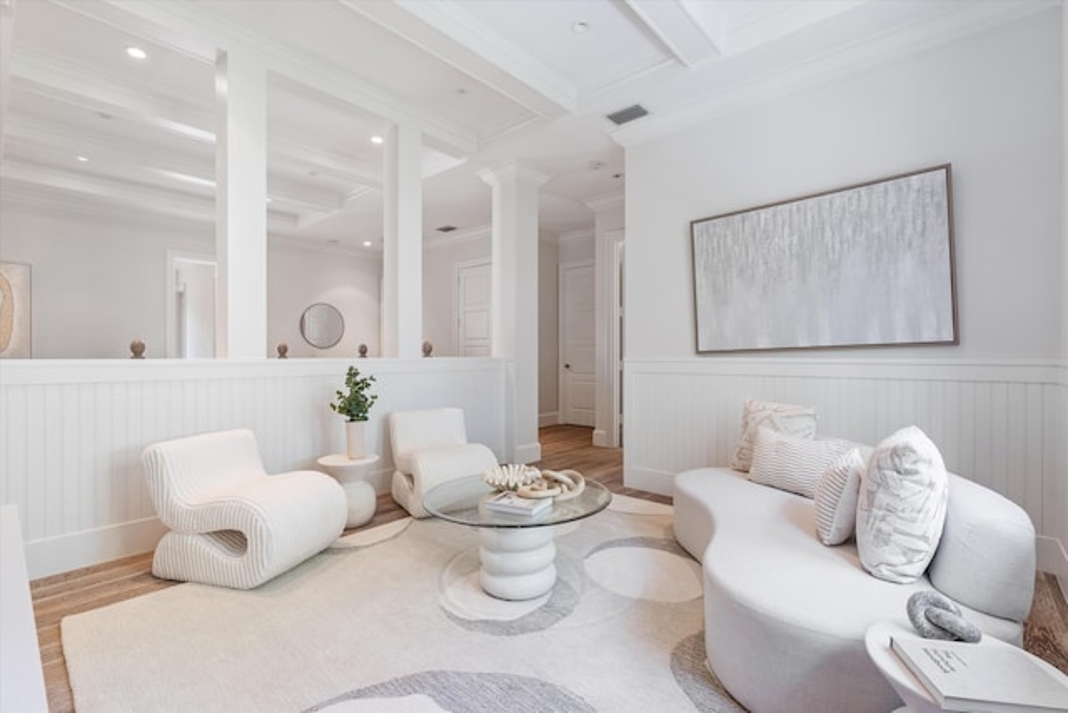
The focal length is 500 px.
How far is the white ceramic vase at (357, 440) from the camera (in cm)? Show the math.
Edges: (355, 421), (355, 459)
True size ~ 24.6 cm
Size in the image = 459 - 421 = 38 px
Distance = focal length * true size / size in the image = 500 * 24.6 / 38 = 323.7 cm
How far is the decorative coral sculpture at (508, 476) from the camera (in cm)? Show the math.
Edges: (482, 476), (541, 476)
True size ~ 26.8 cm
Size in the image = 541 - 482 = 59 px
Distance = focal length * true size / size in the image = 500 * 26.8 / 59 = 227.1 cm
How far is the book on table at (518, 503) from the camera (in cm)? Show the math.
Edges: (483, 501), (551, 508)
True size ~ 28.8 cm
Size in the image = sqrt((551 - 483)**2 + (508 - 501)**2) = 68 px
Distance = focal length * true size / size in the image = 500 * 28.8 / 68 = 211.8 cm
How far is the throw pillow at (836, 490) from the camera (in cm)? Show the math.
Edges: (848, 449), (831, 546)
True size ~ 35.7 cm
Size in the image = sqrt((848 - 831)**2 + (546 - 449)**2) = 98 px
Distance = focal length * true size / size in the image = 500 * 35.7 / 98 = 182.1 cm
